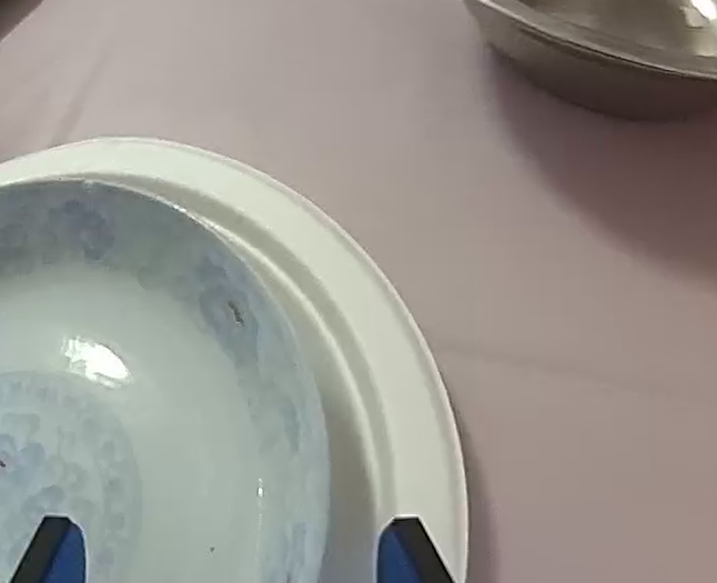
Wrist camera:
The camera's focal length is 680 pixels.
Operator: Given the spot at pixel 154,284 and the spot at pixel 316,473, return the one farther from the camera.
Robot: The spot at pixel 154,284
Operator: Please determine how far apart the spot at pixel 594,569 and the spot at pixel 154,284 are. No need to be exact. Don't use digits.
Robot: One hundred thirty-two millimetres
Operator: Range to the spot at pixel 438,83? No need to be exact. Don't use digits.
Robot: Two hundred nineteen millimetres
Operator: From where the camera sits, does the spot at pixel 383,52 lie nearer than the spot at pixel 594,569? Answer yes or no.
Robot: No
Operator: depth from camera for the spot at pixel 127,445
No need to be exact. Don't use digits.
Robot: One hundred fifty-nine millimetres
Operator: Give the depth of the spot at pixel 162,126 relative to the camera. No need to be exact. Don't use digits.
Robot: Two hundred twenty-three millimetres
